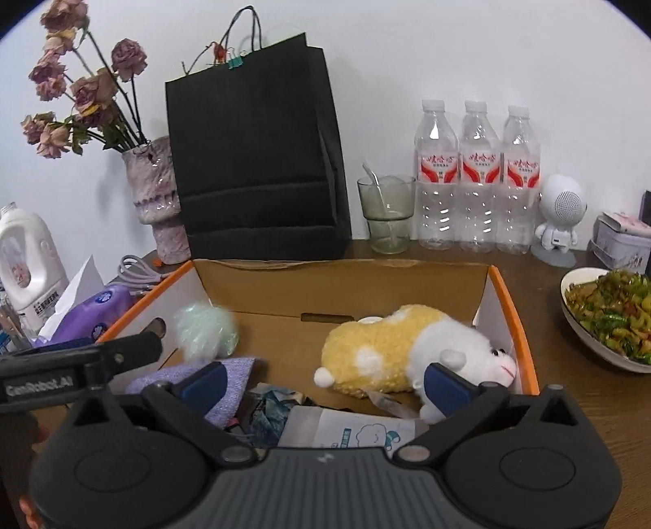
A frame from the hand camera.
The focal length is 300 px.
### Of pixel (132, 150) and pixel (104, 113), which has the smaller depth?
Pixel (104, 113)

### Which is the closer of the two, pixel (219, 120) or pixel (151, 201)?
Pixel (219, 120)

### Give the depth of pixel (368, 81) relative to the camera. Report lengths in meters.
0.38 metres

### Range to pixel (290, 298), in meters?
0.33 metres

### Need depth of pixel (132, 270) from the camera. Report lengths in meters.
0.48 metres

### What's the straight distance from pixel (104, 113) over to pixel (290, 298), in meters?
0.43 metres

